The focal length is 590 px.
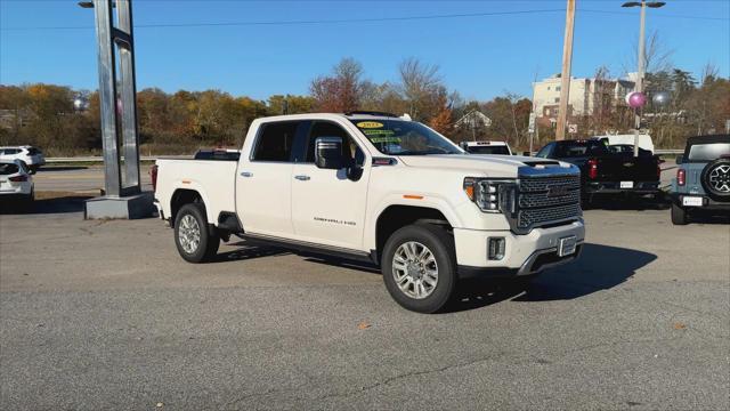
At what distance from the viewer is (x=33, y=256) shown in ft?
29.3

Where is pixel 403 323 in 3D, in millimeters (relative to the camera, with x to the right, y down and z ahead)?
(348, 1075, 5344)

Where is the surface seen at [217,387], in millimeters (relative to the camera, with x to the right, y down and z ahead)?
(-996, 1226, 3957)

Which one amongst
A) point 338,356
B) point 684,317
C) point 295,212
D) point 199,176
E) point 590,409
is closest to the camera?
point 590,409

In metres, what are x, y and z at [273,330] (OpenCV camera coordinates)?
(-0.81, 1.10, 5.18)

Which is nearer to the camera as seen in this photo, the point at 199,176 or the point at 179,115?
the point at 199,176

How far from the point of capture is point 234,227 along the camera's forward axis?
7441 mm

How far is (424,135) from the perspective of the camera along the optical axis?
690 centimetres

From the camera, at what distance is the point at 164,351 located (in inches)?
184

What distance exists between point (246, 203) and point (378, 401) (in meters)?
4.00

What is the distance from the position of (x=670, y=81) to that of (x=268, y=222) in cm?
3937

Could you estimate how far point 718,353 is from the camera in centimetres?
461

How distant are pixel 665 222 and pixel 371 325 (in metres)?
9.64

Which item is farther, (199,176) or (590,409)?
(199,176)

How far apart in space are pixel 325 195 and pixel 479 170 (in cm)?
183

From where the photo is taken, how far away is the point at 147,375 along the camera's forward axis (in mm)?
4188

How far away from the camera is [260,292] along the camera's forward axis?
6.51 m

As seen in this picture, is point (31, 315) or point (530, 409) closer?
point (530, 409)

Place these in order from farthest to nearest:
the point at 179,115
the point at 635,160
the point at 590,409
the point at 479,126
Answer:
the point at 179,115
the point at 479,126
the point at 635,160
the point at 590,409

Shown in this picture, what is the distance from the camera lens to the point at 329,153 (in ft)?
19.4

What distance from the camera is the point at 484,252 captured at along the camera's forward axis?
16.9ft

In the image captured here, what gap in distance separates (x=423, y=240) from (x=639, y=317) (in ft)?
7.04

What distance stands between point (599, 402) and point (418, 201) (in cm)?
242
